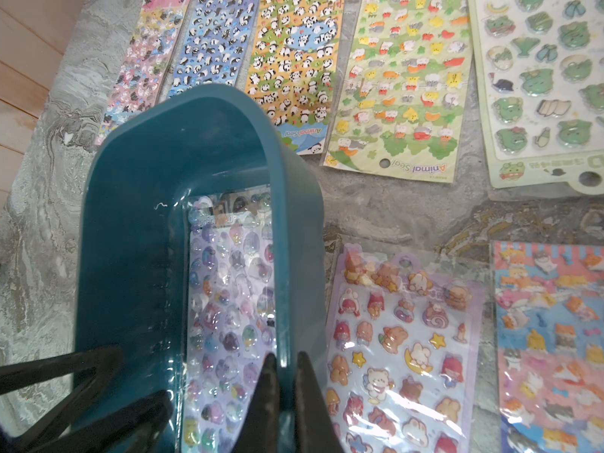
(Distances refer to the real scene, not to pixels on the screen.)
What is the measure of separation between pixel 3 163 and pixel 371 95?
61.2 cm

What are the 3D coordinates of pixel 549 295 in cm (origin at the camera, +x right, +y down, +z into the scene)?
(15.0, 3.9, 16.2)

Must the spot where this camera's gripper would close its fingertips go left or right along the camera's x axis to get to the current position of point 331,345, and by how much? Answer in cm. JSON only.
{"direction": "right", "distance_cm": 2.6}

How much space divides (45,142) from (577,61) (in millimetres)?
614

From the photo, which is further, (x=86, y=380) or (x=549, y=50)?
(x=549, y=50)

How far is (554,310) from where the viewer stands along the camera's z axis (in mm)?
160

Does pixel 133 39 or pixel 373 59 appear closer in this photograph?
pixel 373 59

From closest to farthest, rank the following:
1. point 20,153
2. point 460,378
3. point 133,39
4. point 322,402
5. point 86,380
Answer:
point 322,402
point 86,380
point 460,378
point 133,39
point 20,153

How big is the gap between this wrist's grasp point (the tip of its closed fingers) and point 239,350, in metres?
0.08

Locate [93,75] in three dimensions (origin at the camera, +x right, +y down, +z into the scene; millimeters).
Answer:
(-317, -214, 366)

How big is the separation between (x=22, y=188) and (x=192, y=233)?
1.275 ft

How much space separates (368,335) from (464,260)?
0.269 ft

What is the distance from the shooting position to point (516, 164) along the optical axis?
17.8 centimetres

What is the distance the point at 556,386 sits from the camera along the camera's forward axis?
6.02 inches

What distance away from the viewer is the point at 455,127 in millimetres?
196

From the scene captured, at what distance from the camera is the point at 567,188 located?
0.17 m

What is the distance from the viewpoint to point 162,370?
0.609ft

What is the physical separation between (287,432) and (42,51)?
2.150ft

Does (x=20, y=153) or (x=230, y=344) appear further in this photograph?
(x=20, y=153)

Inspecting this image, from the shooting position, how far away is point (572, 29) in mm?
184

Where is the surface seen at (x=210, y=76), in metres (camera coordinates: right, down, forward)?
(-0.107, -0.163, 0.287)

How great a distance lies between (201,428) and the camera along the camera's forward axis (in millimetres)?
168

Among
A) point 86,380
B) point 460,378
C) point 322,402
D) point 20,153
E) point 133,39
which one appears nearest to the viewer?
point 322,402

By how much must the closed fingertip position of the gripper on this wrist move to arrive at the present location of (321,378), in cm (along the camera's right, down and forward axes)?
(1.4, 2.4, 3.8)

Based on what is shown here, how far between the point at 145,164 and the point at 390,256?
0.610ft

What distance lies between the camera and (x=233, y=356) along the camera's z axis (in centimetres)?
16.7

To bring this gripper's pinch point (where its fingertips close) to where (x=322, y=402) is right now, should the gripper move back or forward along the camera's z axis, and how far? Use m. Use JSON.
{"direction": "back", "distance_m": 0.025}
